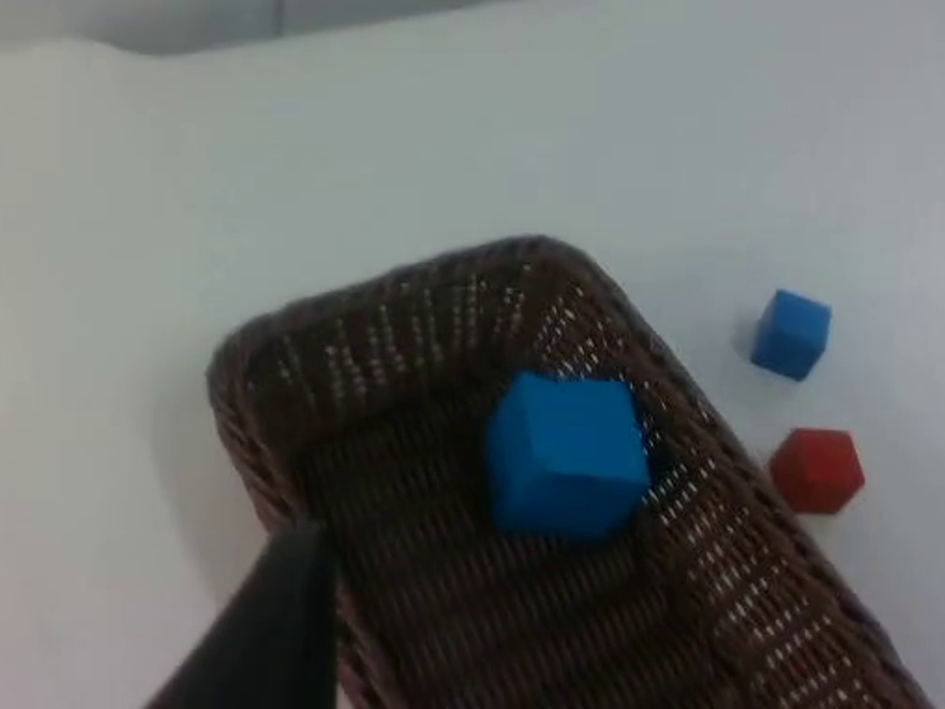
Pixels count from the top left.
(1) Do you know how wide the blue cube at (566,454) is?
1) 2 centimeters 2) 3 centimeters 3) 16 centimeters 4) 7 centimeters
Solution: 4
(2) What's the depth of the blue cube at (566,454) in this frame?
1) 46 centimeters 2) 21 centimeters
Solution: 1
